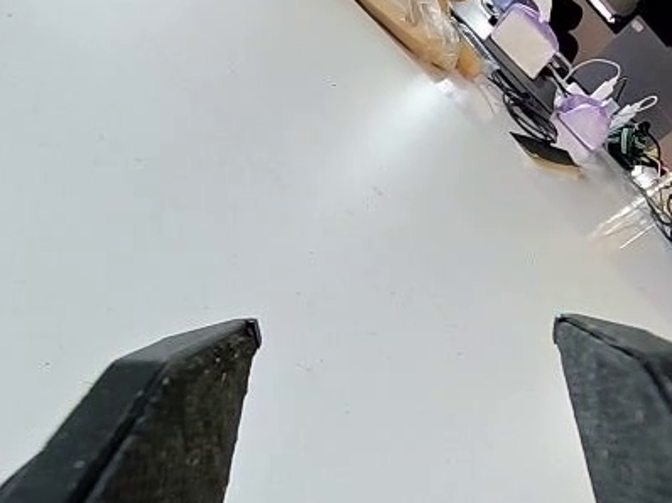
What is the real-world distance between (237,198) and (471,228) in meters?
0.181

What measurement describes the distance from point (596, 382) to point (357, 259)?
0.157 metres

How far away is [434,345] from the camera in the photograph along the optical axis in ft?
0.727

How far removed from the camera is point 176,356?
0.075 m

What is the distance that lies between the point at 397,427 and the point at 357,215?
0.371ft

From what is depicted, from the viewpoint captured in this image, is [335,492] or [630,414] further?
[335,492]

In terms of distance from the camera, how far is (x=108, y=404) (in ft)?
0.215

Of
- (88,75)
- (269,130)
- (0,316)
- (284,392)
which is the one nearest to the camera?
(0,316)

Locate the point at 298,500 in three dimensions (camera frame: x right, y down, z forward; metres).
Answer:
(-0.010, 0.068, 0.136)

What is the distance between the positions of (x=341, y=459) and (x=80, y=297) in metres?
0.086

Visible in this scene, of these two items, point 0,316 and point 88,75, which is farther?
point 88,75

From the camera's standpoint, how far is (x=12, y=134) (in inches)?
6.49

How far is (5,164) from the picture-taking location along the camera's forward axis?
0.157 m

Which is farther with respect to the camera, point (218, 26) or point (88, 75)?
point (218, 26)

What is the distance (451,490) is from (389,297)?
0.085 m

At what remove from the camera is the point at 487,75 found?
2.270 ft

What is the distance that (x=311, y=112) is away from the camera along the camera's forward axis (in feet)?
0.964

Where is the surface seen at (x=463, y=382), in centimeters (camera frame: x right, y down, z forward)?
(5.6, 5.7, 21.5)

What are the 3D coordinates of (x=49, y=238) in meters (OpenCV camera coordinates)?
(-0.076, -0.003, 0.149)

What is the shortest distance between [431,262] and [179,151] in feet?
0.436

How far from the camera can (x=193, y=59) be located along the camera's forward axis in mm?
253

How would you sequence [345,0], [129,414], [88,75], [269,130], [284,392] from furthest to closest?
[345,0] > [269,130] > [88,75] > [284,392] > [129,414]

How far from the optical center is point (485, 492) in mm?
178
